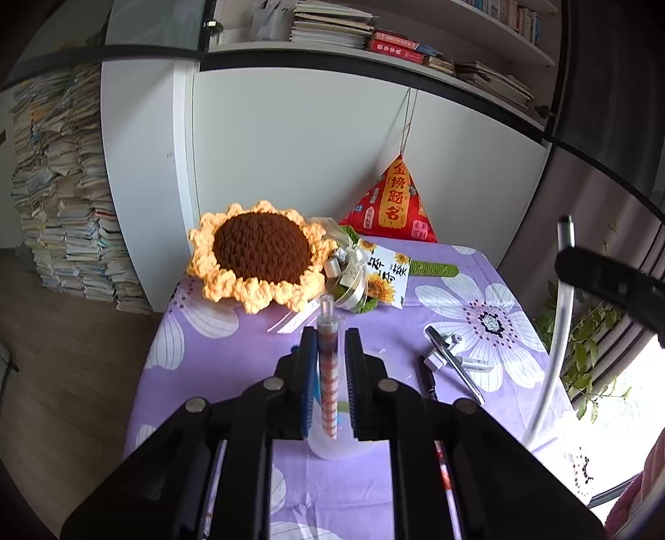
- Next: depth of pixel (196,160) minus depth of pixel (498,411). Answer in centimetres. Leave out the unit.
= 28.9
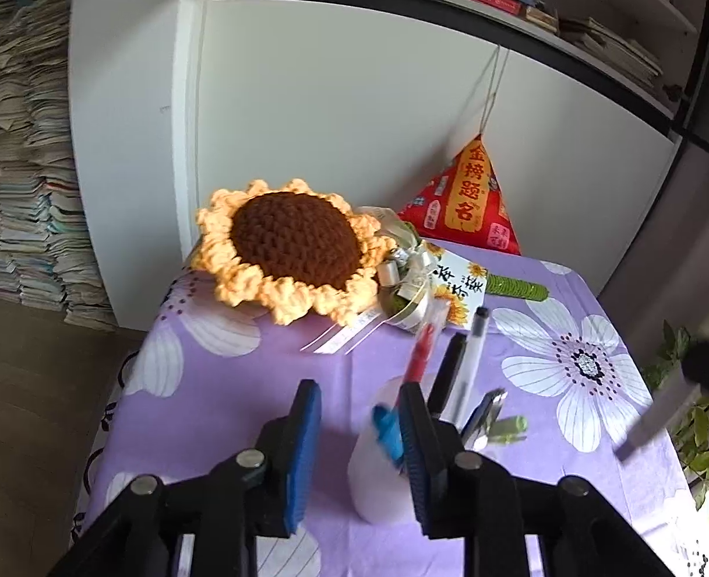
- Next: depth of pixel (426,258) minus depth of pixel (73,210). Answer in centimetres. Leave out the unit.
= -32.7
